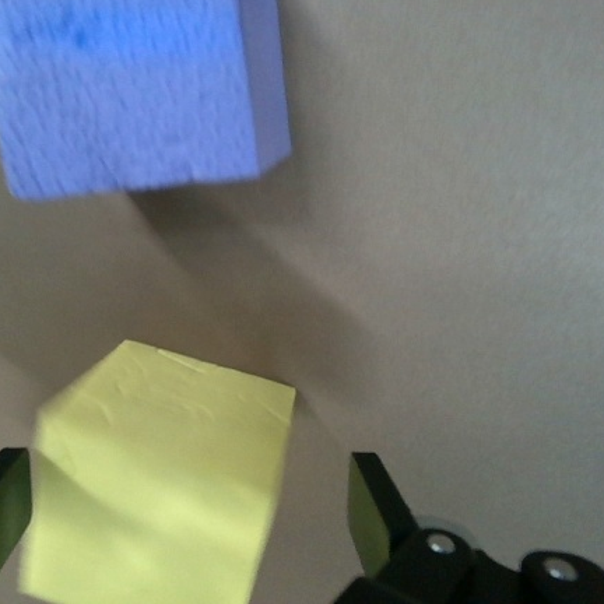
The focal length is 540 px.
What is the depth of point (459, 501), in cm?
18.6
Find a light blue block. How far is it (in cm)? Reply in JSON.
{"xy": [132, 59], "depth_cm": 10.6}
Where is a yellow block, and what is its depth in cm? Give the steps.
Pixel: (160, 453)
Endpoints: (36, 462), (276, 502)
Apparent span = sqrt((276 - 36)^2 + (502 - 462)^2) = 243 px
Real span: about 6.3 cm
Distance = focal length * real span / apparent span = 540 * 6.3 / 243 = 14.0 cm
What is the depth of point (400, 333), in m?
0.174
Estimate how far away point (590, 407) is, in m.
0.168
